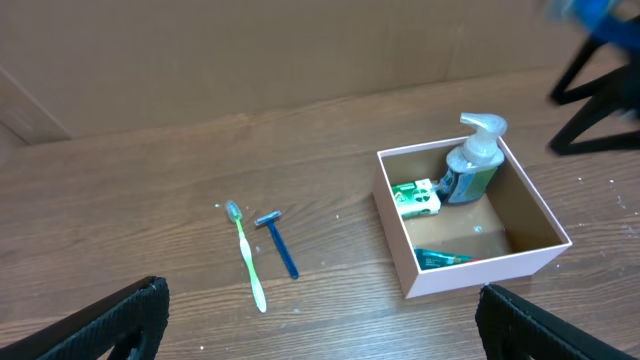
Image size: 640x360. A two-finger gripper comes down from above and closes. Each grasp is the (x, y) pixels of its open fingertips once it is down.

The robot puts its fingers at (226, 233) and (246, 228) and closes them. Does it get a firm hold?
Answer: No

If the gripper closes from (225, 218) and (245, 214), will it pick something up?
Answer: Yes

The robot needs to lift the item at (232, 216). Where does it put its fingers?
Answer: [[223, 216], [247, 211]]

